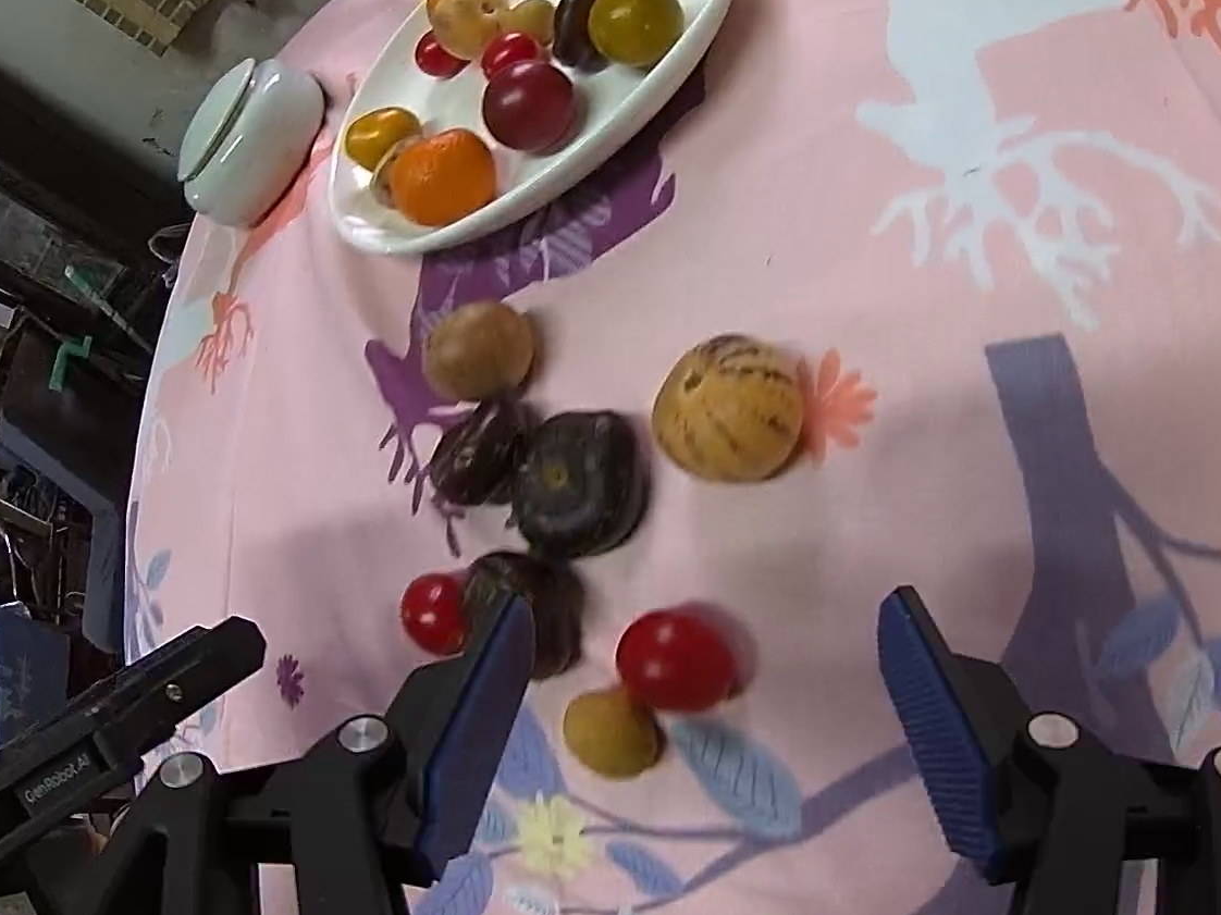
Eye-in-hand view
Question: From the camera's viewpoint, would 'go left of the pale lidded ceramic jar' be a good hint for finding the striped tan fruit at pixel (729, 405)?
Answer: No.

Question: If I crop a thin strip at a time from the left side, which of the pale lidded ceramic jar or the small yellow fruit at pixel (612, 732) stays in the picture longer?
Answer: The small yellow fruit.

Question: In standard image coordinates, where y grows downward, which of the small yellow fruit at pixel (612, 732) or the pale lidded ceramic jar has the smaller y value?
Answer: The pale lidded ceramic jar.

